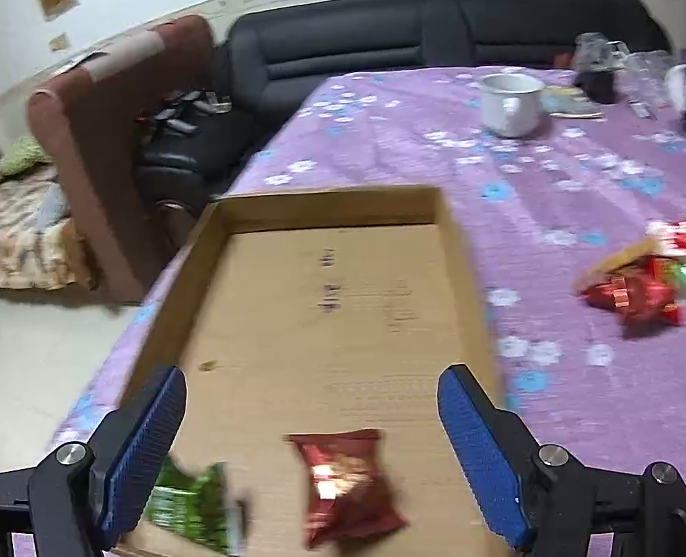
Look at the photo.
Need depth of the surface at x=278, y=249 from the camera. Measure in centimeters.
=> about 36.1 centimeters
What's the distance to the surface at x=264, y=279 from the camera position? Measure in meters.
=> about 0.336 meters
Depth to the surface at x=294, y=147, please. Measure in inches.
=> about 20.6 inches
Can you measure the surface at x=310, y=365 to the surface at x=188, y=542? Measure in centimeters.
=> about 13.6 centimeters
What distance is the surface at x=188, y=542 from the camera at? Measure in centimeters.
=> about 18.3 centimeters
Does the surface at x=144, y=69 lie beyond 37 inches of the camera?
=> yes
